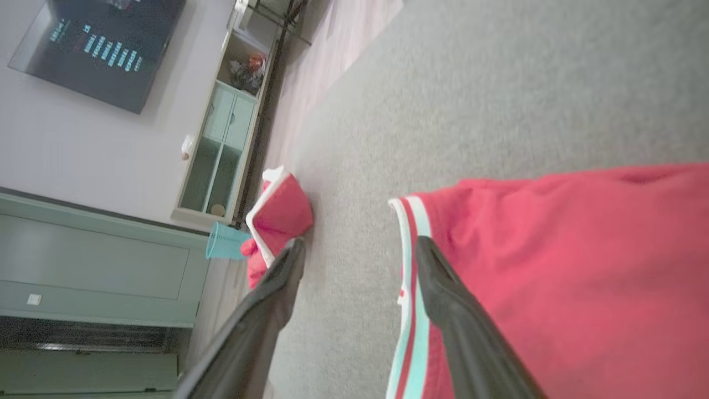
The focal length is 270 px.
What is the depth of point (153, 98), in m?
2.072
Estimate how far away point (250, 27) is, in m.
2.272
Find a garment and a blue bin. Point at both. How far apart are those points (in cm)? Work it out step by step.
Garment: pixel (574, 248), depth ≈ 10.5 cm
Blue bin: pixel (227, 239), depth ≈ 187.6 cm
Difference in the image plane ≈ 96.6 cm
Depth difference = 187.6 − 10.5 = 177.1 cm
Straight-line distance = √(difference in the image plane² + depth difference²) = √(96.6² + 177.1²) = 201.7 cm
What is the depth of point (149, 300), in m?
2.553
